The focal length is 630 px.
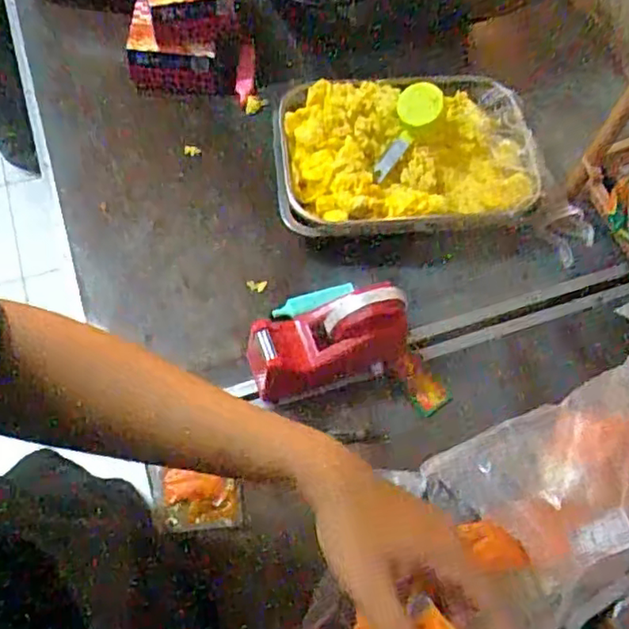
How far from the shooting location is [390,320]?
61.2 centimetres

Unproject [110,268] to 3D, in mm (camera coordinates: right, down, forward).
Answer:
(-236, -53, 729)

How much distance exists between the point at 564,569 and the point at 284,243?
43.0cm

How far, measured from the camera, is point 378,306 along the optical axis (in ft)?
1.967

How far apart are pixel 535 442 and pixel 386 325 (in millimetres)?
181

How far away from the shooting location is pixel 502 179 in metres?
0.733

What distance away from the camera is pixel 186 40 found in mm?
808

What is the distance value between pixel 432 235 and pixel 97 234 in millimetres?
385

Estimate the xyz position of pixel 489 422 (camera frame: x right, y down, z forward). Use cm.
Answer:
(18.5, 11.4, 66.4)

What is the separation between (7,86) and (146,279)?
0.899m

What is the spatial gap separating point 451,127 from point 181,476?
509mm

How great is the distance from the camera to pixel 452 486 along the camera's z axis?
60.0 cm

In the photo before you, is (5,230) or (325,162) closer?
(325,162)

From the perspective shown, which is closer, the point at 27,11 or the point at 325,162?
the point at 325,162

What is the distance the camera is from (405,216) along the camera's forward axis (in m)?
0.698

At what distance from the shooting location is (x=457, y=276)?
0.712 m

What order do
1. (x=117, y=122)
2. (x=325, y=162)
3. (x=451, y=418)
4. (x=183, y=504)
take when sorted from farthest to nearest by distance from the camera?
(x=117, y=122)
(x=325, y=162)
(x=451, y=418)
(x=183, y=504)

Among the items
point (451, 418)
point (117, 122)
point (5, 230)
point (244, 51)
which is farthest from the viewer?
point (5, 230)

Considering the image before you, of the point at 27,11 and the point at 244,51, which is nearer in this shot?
the point at 244,51

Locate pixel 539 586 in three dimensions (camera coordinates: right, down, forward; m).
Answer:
(0.208, 0.251, 0.580)

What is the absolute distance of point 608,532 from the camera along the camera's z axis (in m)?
0.563

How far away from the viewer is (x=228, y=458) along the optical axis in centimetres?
39.7

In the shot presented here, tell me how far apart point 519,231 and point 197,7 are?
48.3 cm
